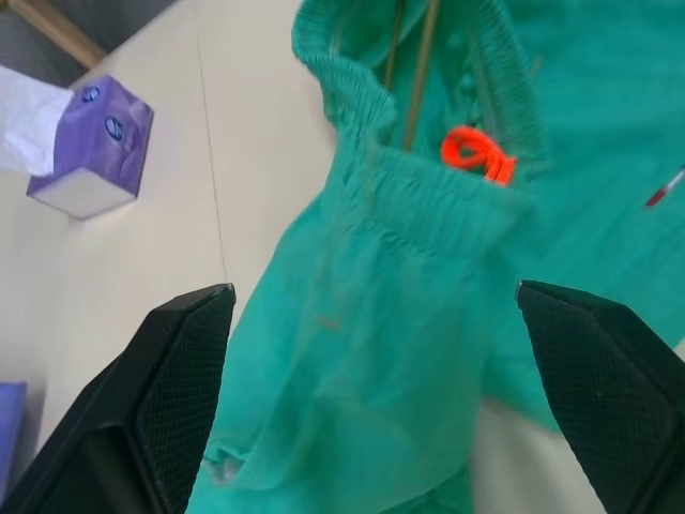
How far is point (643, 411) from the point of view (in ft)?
0.203

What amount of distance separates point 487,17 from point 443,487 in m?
0.191

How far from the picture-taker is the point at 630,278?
17.0cm

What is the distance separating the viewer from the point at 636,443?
0.208 ft

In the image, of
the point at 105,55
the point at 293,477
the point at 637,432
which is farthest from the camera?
the point at 105,55

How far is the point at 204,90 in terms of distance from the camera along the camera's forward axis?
452mm

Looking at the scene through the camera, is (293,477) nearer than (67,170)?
Yes

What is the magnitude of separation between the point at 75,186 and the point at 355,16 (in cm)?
34.3

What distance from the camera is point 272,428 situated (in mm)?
163

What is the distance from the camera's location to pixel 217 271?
329 millimetres

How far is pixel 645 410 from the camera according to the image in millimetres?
61

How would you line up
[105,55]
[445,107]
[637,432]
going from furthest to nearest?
1. [105,55]
2. [445,107]
3. [637,432]

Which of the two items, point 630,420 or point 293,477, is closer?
point 630,420

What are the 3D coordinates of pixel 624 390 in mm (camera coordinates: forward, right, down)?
(66, 45, 21)

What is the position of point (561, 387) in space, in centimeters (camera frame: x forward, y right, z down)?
(8.5, 4.5, 2.6)

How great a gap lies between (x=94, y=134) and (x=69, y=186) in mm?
58

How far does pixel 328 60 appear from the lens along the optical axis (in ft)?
0.621

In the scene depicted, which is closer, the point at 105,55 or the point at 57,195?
the point at 57,195

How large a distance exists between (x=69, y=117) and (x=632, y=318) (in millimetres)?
496

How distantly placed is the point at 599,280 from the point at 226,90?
387 millimetres

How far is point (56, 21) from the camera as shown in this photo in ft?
1.939

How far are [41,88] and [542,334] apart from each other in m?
0.526

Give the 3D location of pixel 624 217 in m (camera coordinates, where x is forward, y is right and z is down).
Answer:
(0.179, 0.122, -0.018)
